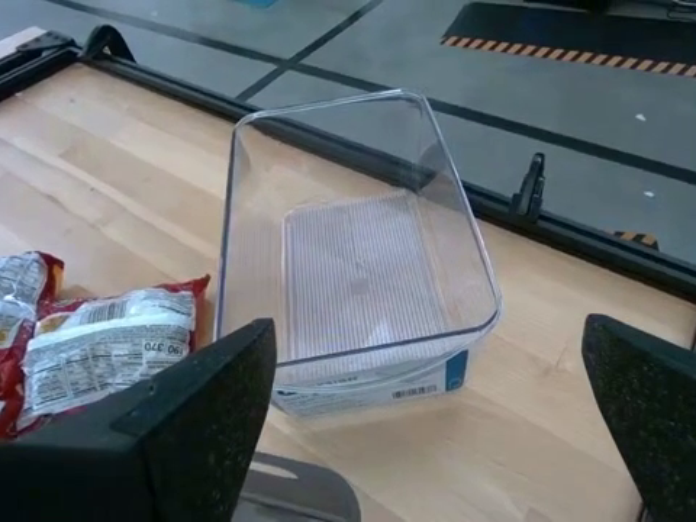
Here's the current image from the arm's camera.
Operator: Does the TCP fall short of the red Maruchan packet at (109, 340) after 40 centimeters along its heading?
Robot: No
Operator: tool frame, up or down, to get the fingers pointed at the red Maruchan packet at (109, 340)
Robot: Down
